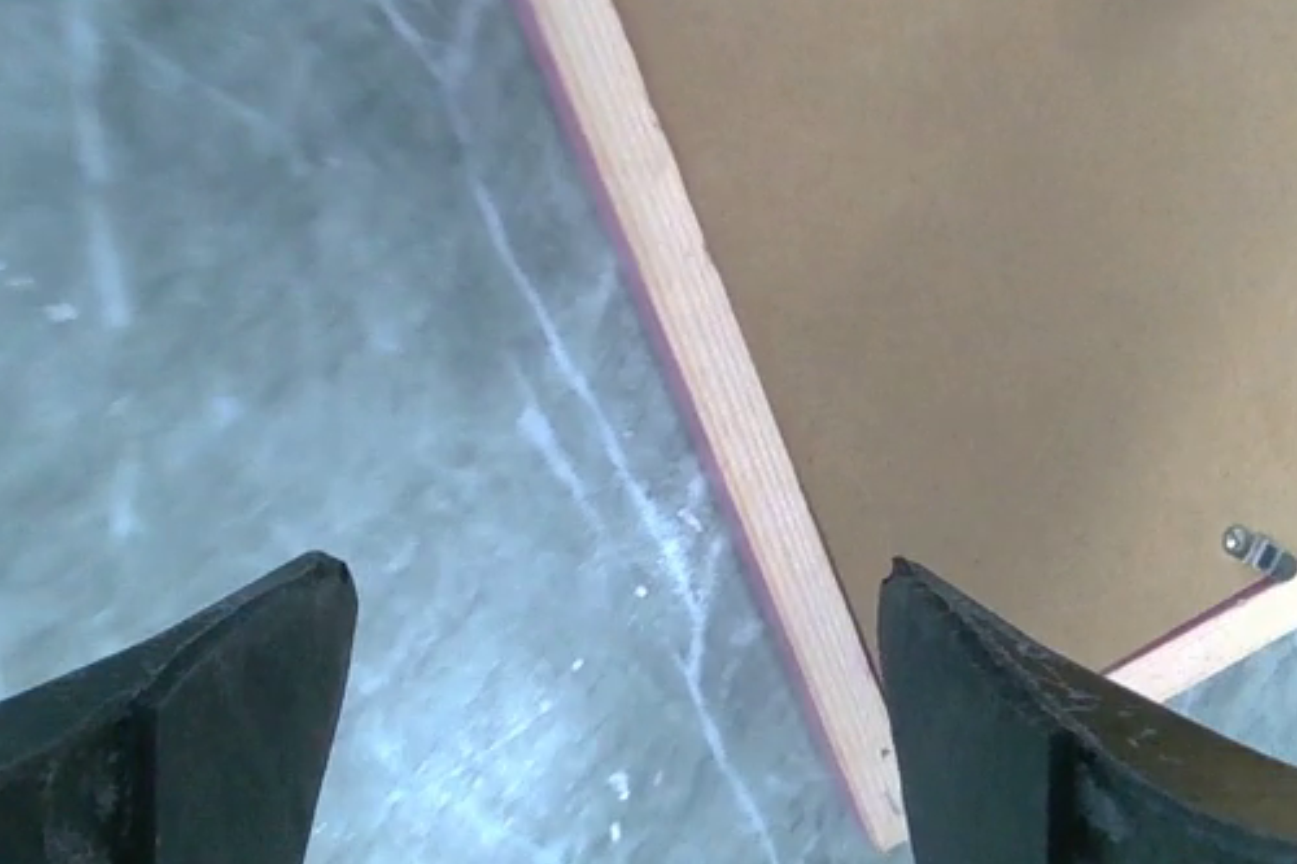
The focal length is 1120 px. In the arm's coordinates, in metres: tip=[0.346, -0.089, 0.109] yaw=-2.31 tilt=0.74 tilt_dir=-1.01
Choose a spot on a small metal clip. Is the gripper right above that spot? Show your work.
Small metal clip: at (1251, 548)
Spot straight below the gripper: (519, 439)
Offset right in the image: about 0.182 m
Offset up in the image: about -0.030 m
Image right, in the arm's axes = (cos(yaw), sin(yaw)) = (cos(-2.31), sin(-2.31)) = (-0.674, -0.739)
Image up, in the arm's axes = (-sin(yaw), cos(yaw)) = (0.739, -0.674)
Move = offset right * image right + offset up * image up = 0.182 * (-0.674, -0.739) + (-0.030) * (0.739, -0.674) = (-0.145, -0.114) m
Target = tip + move = (0.346, -0.089) + (-0.145, -0.114) = (0.201, -0.203) m
Distance to move = sqrt((-0.145)^2 + (-0.114)^2) = 0.184 m
Lined up (within 0.02 m)? 0.184 >= 0.02, so no
